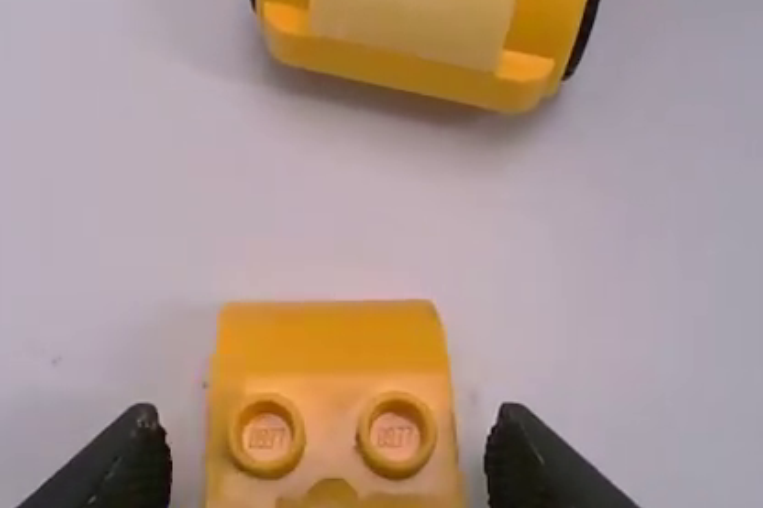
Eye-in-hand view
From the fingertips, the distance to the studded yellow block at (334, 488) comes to 1.0 centimetres.
